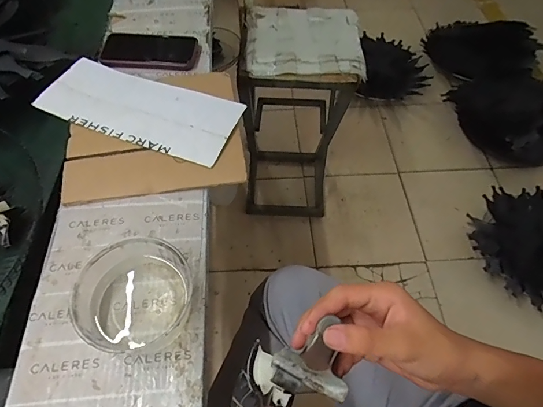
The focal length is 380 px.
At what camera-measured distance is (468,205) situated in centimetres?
143.4

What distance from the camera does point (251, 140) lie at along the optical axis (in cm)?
134.6

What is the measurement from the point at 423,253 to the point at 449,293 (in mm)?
164

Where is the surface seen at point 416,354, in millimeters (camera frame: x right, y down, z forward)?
(109, 114, 292)

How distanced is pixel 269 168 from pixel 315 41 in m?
0.664

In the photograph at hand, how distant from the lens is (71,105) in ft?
1.891

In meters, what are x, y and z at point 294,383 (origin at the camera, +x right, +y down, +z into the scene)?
(0.017, 0.134, 0.286)

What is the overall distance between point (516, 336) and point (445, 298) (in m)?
0.223

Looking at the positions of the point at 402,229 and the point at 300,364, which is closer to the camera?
the point at 300,364

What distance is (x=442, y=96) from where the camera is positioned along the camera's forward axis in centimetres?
176.7

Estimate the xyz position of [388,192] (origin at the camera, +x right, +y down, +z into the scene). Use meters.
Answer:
(0.467, -0.043, 1.520)

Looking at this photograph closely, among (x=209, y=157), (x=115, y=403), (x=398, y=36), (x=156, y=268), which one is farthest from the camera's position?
(x=398, y=36)

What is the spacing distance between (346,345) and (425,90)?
5.811ft

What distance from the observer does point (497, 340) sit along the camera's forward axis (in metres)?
1.229

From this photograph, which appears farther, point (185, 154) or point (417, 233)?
point (417, 233)

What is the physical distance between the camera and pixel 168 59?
2.157 ft

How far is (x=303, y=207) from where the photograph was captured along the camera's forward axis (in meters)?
1.462

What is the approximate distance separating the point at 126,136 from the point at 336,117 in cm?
72.0

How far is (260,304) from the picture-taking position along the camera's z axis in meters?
0.640

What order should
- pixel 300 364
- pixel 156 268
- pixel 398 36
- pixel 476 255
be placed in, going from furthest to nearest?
pixel 398 36
pixel 476 255
pixel 156 268
pixel 300 364

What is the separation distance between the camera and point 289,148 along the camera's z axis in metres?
1.687

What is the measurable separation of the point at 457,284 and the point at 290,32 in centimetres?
97.1

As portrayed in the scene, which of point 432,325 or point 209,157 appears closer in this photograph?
point 432,325
